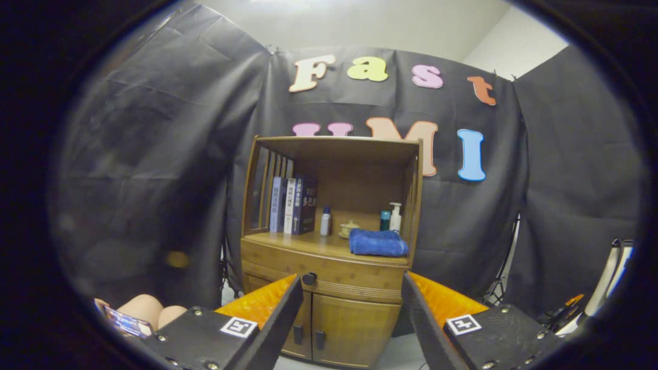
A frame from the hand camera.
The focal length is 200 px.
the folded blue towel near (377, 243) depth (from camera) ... 0.54 m.
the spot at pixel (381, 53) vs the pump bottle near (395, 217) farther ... The spot at pixel (381, 53).
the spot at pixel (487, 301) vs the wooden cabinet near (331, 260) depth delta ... 0.23 m.
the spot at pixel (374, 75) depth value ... 0.97 m.
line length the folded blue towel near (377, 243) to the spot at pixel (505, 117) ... 1.12 m.
